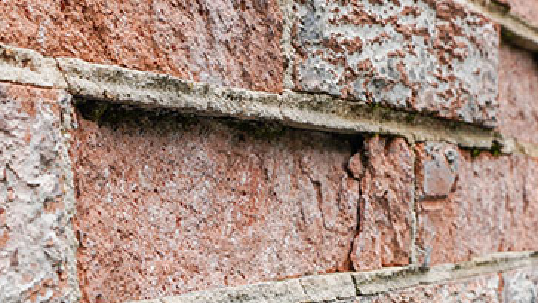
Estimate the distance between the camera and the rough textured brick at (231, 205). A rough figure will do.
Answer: Around 381 millimeters.
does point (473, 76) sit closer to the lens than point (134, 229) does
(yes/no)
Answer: No
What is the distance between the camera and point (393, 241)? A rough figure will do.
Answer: Roughly 465 millimeters from the viewpoint.
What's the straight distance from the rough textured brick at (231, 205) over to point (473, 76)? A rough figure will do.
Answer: It comes to 191 millimeters.
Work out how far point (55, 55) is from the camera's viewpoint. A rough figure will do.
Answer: Approximately 318 millimeters.
